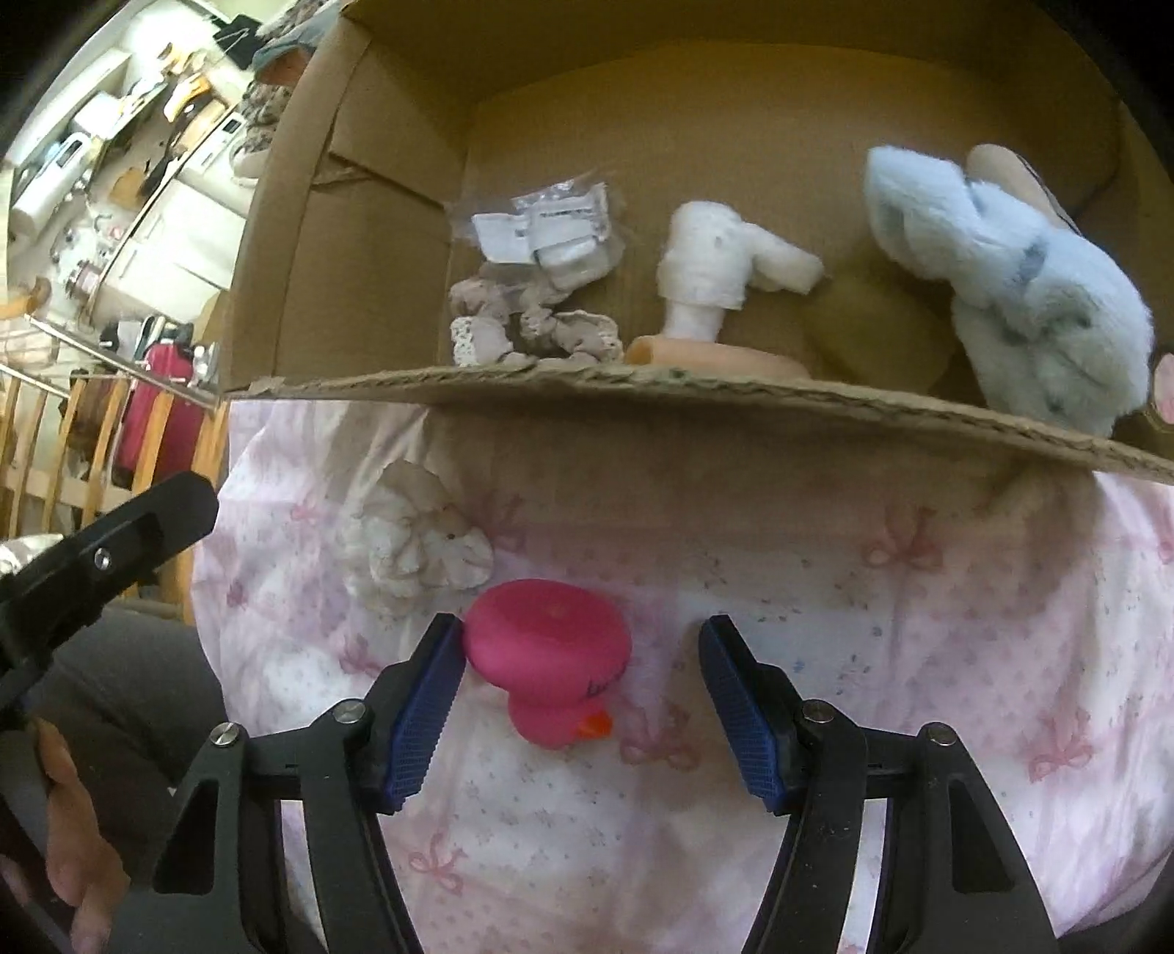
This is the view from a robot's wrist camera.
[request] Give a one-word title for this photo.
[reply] Sorting
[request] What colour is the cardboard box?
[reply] The cardboard box is brown.
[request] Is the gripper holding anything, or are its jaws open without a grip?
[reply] The gripper's jaws are open and it isn't gripping anything.
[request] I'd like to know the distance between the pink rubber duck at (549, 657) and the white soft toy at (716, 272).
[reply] ~4.3 inches
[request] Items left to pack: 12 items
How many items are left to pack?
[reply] There are 12 items left to pack.
